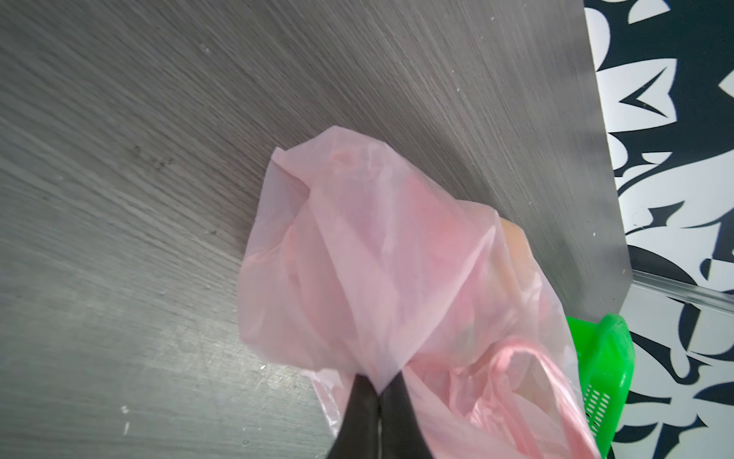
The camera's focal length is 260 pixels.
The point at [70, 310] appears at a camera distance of 119 mm.
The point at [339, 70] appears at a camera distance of 168 mm.
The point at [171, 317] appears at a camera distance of 142 mm.
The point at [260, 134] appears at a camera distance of 150 mm.
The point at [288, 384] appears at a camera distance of 190 mm.
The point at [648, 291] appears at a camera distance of 720 mm.
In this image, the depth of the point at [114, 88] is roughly 115 mm.
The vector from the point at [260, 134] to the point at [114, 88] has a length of 62 mm.
